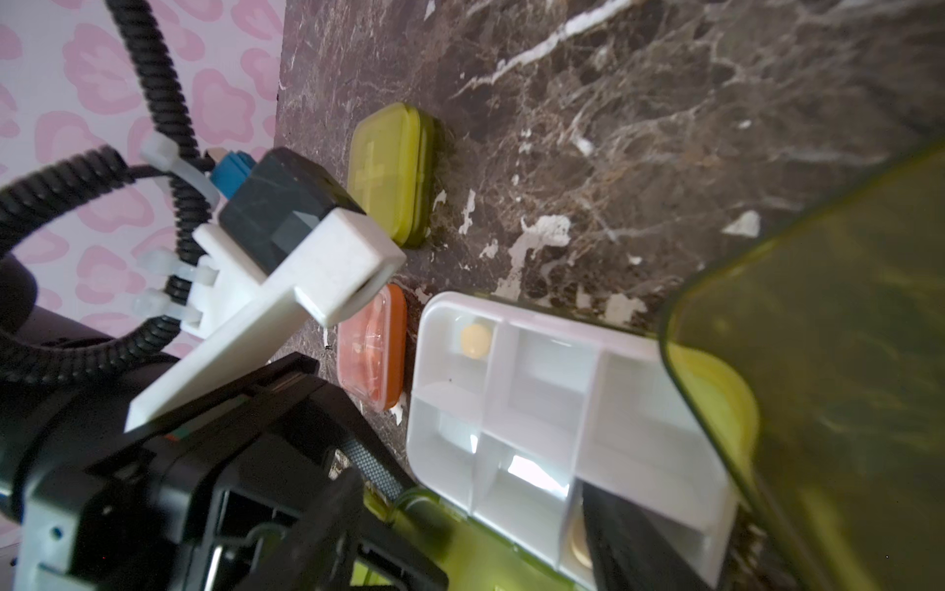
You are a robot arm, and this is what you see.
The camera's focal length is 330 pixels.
[INFO] Camera frame vertical offset sign from the gripper axis for the lime-lidded pillbox at x=392, y=142: up
[INFO] lateral move to align with the lime-lidded pillbox at x=392, y=142: left by 42 millimetres
[INFO] range to the lime-lidded pillbox at x=392, y=142: 172 millimetres
